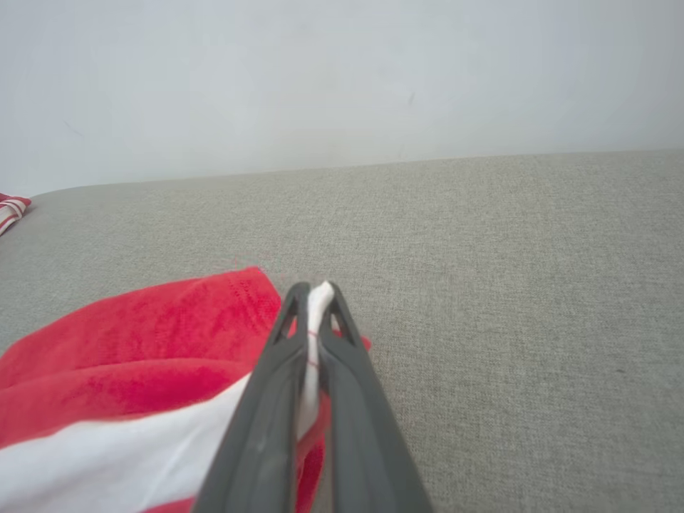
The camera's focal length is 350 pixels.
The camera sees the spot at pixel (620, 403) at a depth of 0.141 m.
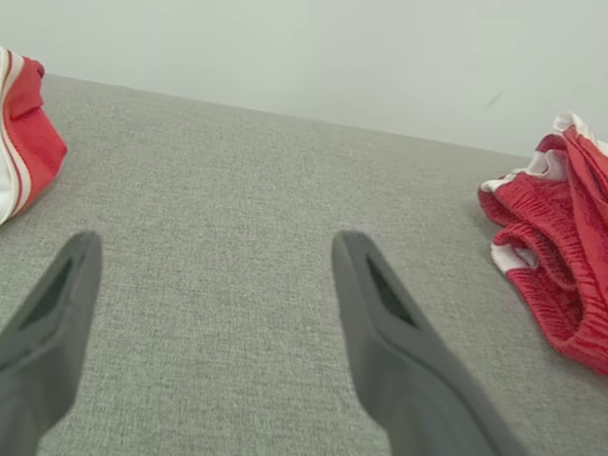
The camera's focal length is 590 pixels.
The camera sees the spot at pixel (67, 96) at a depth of 0.378 m.
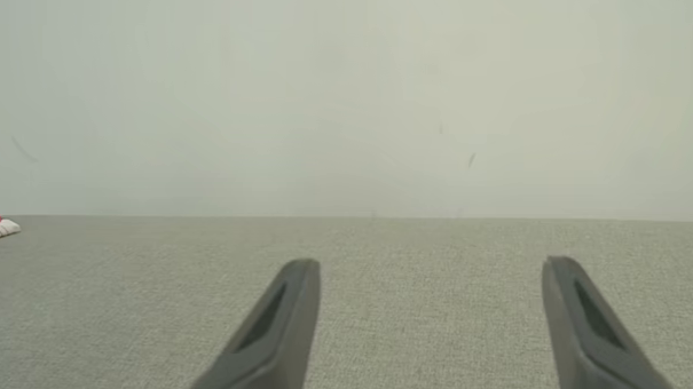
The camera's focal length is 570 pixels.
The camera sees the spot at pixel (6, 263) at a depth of 0.472 m.
